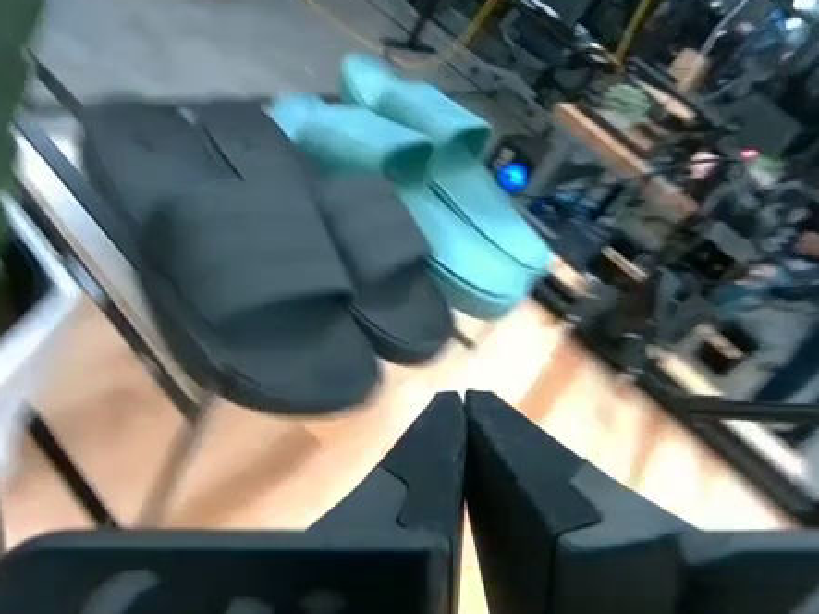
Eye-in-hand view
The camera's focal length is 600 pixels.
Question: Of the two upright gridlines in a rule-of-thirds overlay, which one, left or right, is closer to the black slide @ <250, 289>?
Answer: left

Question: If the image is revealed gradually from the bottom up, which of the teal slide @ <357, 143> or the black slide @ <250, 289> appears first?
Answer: the black slide

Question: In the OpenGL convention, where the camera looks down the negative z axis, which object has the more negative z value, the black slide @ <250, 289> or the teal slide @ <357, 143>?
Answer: the teal slide

